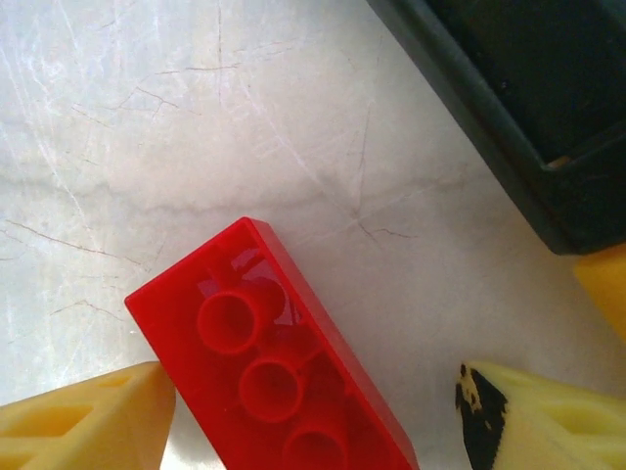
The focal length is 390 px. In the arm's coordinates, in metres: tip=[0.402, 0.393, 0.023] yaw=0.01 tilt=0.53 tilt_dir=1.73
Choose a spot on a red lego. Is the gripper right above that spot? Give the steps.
Red lego: pixel (275, 387)
Where the gripper would land: (314, 381)
Offset right in the image ≈ -0.007 m
Offset up in the image ≈ 0.003 m
Image right, in the arm's axes = (cos(yaw), sin(yaw)) = (cos(0.01), sin(0.01)) = (1.000, 0.010)
Image up, in the arm's axes = (-sin(yaw), cos(yaw)) = (-0.010, 1.000)
Move = offset right * image right + offset up * image up = -0.007 * (1.000, 0.010) + 0.003 * (-0.010, 1.000) = (-0.007, 0.003) m
New position = tip + move = (0.402, 0.393) + (-0.007, 0.003) = (0.395, 0.396) m
Length of the move = sqrt((-0.007)^2 + 0.003^2) = 0.008 m
Lined up (within 0.02 m)? 0.008 < 0.02, so yes
